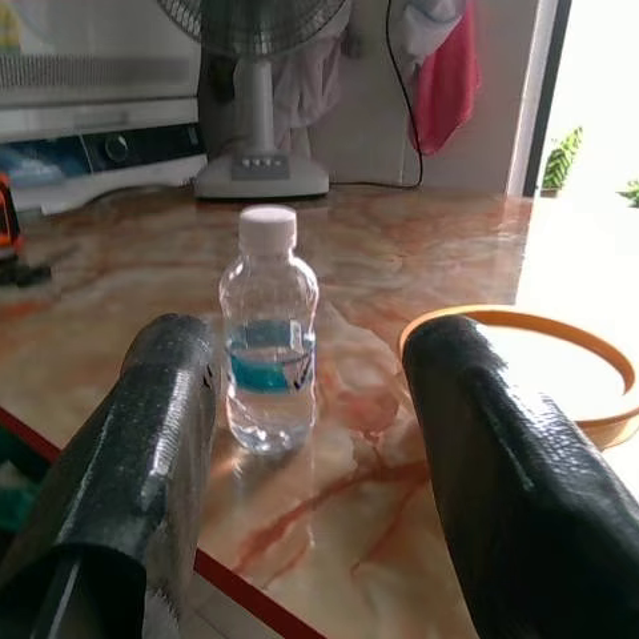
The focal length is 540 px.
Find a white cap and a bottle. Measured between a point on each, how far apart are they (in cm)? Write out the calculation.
White cap: pixel (266, 226), depth ≈ 26.5 cm
Bottle: pixel (269, 286), depth ≈ 27.3 cm
Difference in the image plane ≈ 2.9 cm
Depth difference = 27.3 − 26.5 = 0.8 cm
Straight-line distance = √(difference in the image plane² + depth difference²) = √(2.9² + 0.8²) = 3.0 cm
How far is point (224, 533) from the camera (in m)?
0.255
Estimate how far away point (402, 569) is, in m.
0.236
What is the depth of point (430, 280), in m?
0.546
